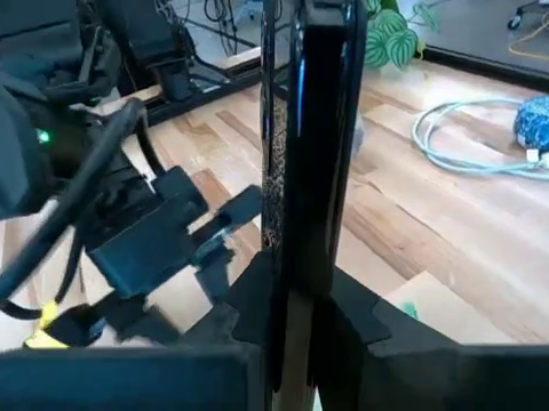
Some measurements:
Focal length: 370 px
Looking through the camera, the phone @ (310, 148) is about 0.064 meters away.
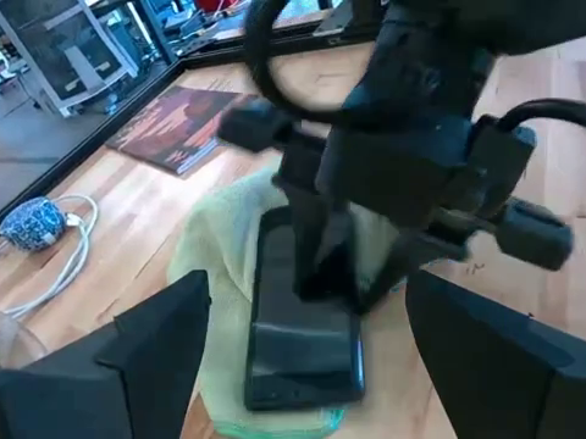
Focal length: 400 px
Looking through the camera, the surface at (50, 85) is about 2.753 meters away.
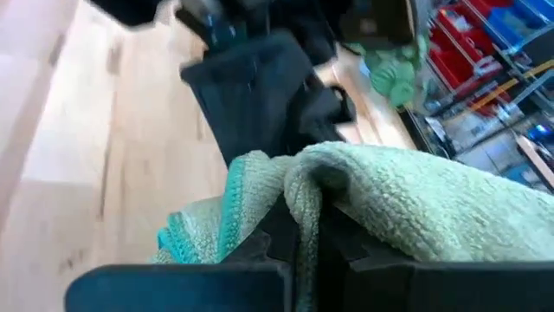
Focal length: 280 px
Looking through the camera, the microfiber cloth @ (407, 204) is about 0.065 meters away.
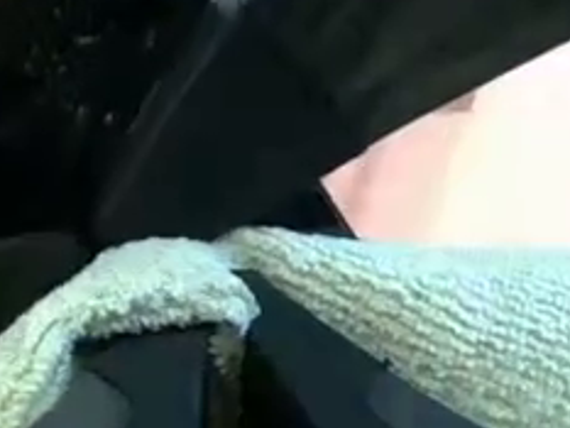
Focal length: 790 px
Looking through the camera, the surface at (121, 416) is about 0.065 meters away.
